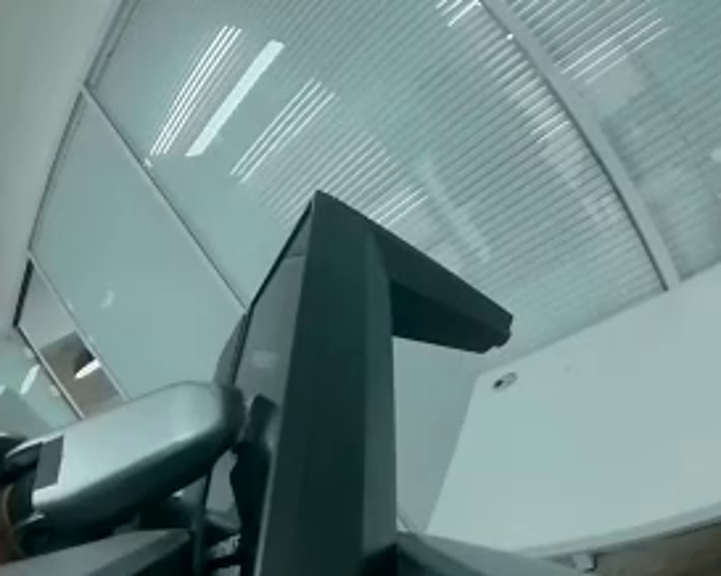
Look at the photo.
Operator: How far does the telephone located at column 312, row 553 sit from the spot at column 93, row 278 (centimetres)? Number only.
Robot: 194.4
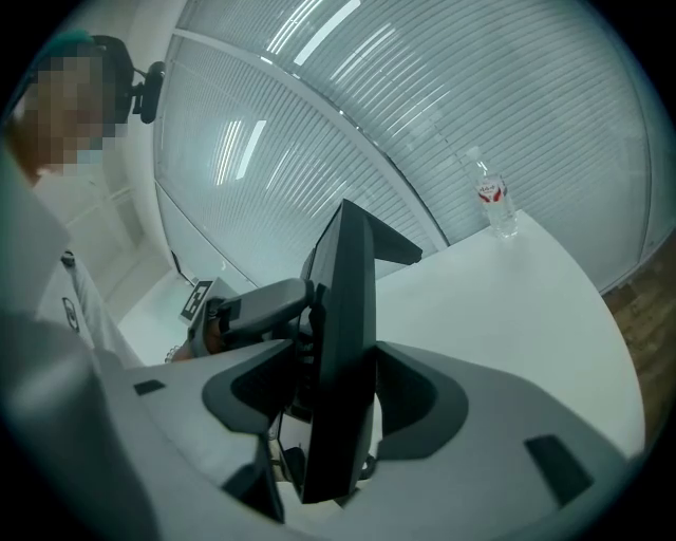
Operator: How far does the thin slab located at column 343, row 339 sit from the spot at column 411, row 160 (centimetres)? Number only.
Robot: 48.4
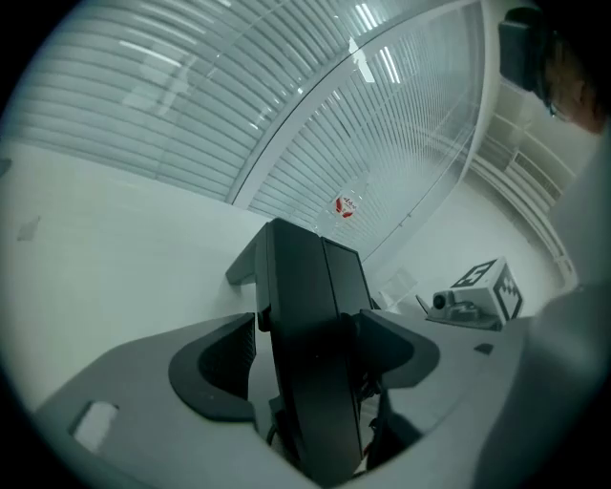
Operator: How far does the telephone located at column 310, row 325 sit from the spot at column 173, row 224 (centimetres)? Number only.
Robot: 20.9
